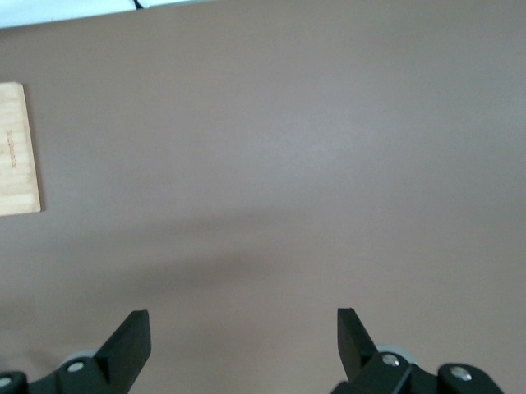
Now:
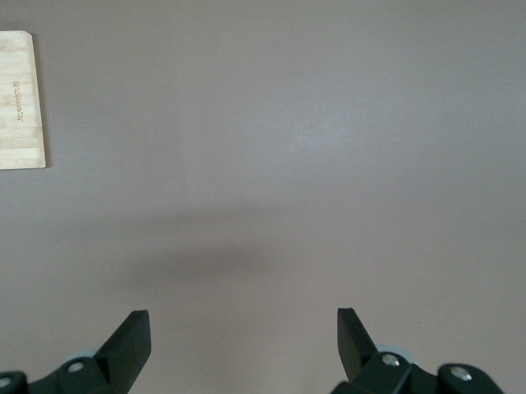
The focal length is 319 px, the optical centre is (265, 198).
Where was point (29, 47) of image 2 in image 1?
[21, 97]
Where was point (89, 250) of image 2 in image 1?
[87, 290]
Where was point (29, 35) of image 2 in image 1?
[21, 86]
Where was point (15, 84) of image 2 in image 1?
[8, 133]
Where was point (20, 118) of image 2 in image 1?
[13, 166]
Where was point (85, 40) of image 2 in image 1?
[74, 87]
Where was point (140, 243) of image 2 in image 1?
[136, 280]
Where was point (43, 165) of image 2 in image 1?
[38, 209]
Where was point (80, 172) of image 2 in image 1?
[75, 214]
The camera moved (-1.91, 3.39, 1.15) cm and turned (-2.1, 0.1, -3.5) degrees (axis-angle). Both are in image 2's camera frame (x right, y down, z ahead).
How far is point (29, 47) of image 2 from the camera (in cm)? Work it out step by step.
Match in image 1: (21, 97)
Lens distortion: small
With the camera's turn undone = (21, 97) rotated by (2.1, -0.1, 3.5) degrees = (24, 69)
Parallax in y = 69 - 47 = 22 px
Pixels from centre = 69 - 198 = -129 px
Depth = (focal length * move down - pixels from centre * move ahead) / parallax = (319 * 3.39 - (-129) * 1.15) / 22 = (1081.41 - (-148.35)) / 22 = 1229.76 / 22 = 55.9 cm
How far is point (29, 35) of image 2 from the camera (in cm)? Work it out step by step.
Match in image 1: (21, 86)
Lens distortion: small
With the camera's turn undone = (21, 86) rotated by (2.1, -0.1, 3.5) degrees = (24, 57)
Parallax in y = 57 - 35 = 22 px
Pixels from centre = 57 - 198 = -141 px
Depth = (focal length * move down - pixels from centre * move ahead) / parallax = (319 * 3.39 - (-141) * 1.15) / 22 = (1081.41 - (-162.15)) / 22 = 1243.56 / 22 = 56.5 cm
